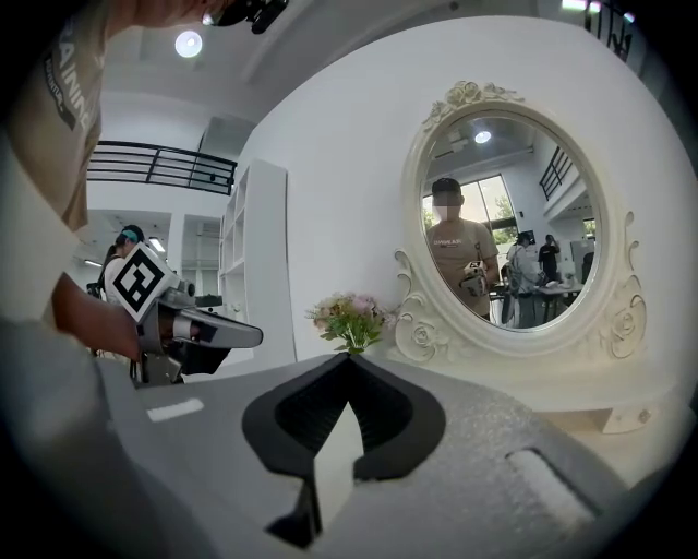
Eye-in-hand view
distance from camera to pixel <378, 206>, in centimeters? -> 51.8 centimeters
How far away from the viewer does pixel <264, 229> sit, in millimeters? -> 846 millimeters
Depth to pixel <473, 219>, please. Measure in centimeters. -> 33.5 centimeters
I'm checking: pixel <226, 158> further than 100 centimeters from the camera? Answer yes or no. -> yes
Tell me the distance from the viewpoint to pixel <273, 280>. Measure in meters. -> 0.861 meters
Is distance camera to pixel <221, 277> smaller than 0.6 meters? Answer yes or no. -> no
